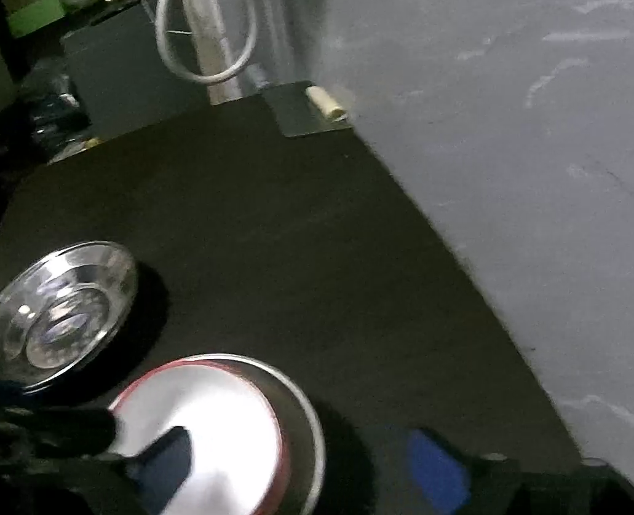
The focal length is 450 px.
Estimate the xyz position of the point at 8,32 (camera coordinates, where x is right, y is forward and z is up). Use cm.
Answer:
(-139.3, 156.8, 110.8)

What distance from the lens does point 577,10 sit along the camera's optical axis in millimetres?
152

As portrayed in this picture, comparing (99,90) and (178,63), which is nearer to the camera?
(178,63)

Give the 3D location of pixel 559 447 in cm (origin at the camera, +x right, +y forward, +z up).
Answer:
(14.5, 22.5, -10.7)

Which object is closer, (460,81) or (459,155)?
(460,81)

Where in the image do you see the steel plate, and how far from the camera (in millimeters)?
(56,316), 354 millimeters

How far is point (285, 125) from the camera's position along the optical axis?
55.8cm

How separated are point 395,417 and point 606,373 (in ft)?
0.42

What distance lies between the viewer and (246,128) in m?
0.58

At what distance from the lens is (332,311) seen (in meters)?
0.33

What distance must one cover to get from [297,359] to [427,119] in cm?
20.7

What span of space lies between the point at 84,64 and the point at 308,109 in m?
0.88

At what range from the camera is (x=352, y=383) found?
28.0 centimetres

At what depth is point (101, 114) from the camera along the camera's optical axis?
3.928 ft

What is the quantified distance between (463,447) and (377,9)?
1.129 feet

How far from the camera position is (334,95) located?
570 millimetres

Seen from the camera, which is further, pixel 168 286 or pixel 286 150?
pixel 286 150

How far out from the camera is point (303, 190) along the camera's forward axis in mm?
449
